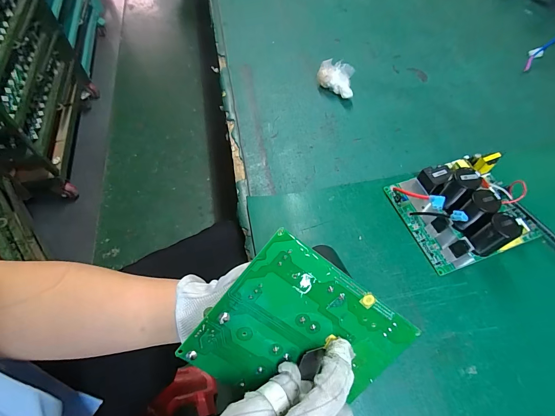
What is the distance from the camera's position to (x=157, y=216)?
1254mm

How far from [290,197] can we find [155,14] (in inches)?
96.77

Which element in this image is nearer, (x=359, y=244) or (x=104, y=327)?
(x=104, y=327)

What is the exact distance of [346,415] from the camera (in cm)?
20.6

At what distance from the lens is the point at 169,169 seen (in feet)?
4.333

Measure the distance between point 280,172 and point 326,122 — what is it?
0.118 m

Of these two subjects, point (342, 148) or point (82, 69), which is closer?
point (342, 148)

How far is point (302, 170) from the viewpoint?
1.356 feet

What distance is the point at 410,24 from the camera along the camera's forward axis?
0.614m

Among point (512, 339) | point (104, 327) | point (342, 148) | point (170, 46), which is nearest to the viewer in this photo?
point (104, 327)

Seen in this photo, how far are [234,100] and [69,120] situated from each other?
1.198 meters

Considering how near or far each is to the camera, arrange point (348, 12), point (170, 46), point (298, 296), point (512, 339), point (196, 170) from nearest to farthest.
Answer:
point (298, 296) < point (512, 339) < point (348, 12) < point (196, 170) < point (170, 46)

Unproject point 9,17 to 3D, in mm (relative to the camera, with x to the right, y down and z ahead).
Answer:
(-908, -646, 1051)

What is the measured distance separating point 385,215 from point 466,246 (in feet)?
0.293

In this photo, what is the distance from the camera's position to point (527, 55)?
1.811 feet

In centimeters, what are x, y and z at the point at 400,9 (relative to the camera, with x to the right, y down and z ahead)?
(25.8, -41.6, 64.8)

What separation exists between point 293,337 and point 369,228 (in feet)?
0.610

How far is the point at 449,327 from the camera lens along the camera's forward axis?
0.307m

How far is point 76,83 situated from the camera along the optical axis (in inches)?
56.15

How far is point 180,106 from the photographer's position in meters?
1.566

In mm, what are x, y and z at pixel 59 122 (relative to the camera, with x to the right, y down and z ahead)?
(-881, -345, 1254)

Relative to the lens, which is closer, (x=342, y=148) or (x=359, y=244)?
(x=359, y=244)
